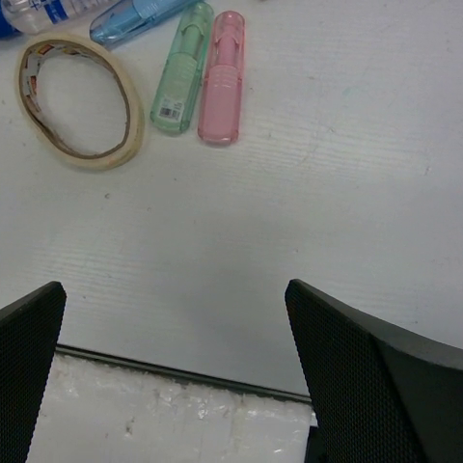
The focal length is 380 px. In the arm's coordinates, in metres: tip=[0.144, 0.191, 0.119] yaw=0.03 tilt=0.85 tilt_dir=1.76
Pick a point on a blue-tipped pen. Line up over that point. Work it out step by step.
Blue-tipped pen: pixel (124, 22)
Spot straight below the gripper: (207, 256)
Gap right in the image ≈ -0.054 m
Gap up in the image ≈ 0.159 m
Image right, in the arm's axes = (cos(yaw), sin(yaw)) = (cos(0.03), sin(0.03)) = (1.000, 0.030)
Image up, in the arm's axes = (-sin(yaw), cos(yaw)) = (-0.030, 1.000)
Move = gap right × image right + gap up × image up = -0.054 × (1.000, 0.030) + 0.159 × (-0.030, 1.000) = (-0.059, 0.157) m
Goal = tip + move = (0.144, 0.191) + (-0.059, 0.157) = (0.085, 0.348) m
Distance to move = √((-0.059)² + 0.157²) = 0.168 m
Lined up before the move (within 0.02 m)? 0.168 ≥ 0.02, so no
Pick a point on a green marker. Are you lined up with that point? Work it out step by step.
Green marker: pixel (184, 68)
Spot straight below the gripper: (207, 256)
Gap right in the image ≈ -0.013 m
Gap up in the image ≈ 0.124 m
Image right, in the arm's axes = (cos(yaw), sin(yaw)) = (cos(0.03), sin(0.03)) = (1.000, 0.030)
Image up, in the arm's axes = (-sin(yaw), cos(yaw)) = (-0.030, 1.000)
Move = gap right × image right + gap up × image up = -0.013 × (1.000, 0.030) + 0.124 × (-0.030, 1.000) = (-0.017, 0.124) m
Goal = tip + move = (0.144, 0.191) + (-0.017, 0.124) = (0.127, 0.315) m
Distance to move = √((-0.017)² + 0.124²) = 0.125 m
Lined up (within 0.02 m)? 0.125 ≥ 0.02, so no
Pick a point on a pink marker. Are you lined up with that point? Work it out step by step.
Pink marker: pixel (221, 77)
Spot straight below the gripper: (207, 256)
Gap right in the image ≈ 0.011 m
Gap up in the image ≈ 0.117 m
Image right, in the arm's axes = (cos(yaw), sin(yaw)) = (cos(0.03), sin(0.03)) = (1.000, 0.030)
Image up, in the arm's axes = (-sin(yaw), cos(yaw)) = (-0.030, 1.000)
Move = gap right × image right + gap up × image up = 0.011 × (1.000, 0.030) + 0.117 × (-0.030, 1.000) = (0.007, 0.117) m
Goal = tip + move = (0.144, 0.191) + (0.007, 0.117) = (0.151, 0.308) m
Distance to move = √(0.007² + 0.117²) = 0.117 m
Lined up (within 0.02 m)? 0.117 ≥ 0.02, so no
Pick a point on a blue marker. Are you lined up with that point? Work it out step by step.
Blue marker: pixel (143, 14)
Spot straight below the gripper: (207, 256)
Gap right in the image ≈ -0.041 m
Gap up in the image ≈ 0.162 m
Image right, in the arm's axes = (cos(yaw), sin(yaw)) = (cos(0.03), sin(0.03)) = (1.000, 0.030)
Image up, in the arm's axes = (-sin(yaw), cos(yaw)) = (-0.030, 1.000)
Move = gap right × image right + gap up × image up = -0.041 × (1.000, 0.030) + 0.162 × (-0.030, 1.000) = (-0.046, 0.161) m
Goal = tip + move = (0.144, 0.191) + (-0.046, 0.161) = (0.098, 0.352) m
Distance to move = √((-0.046)² + 0.161²) = 0.167 m
Lined up (within 0.02 m)? 0.167 ≥ 0.02, so no
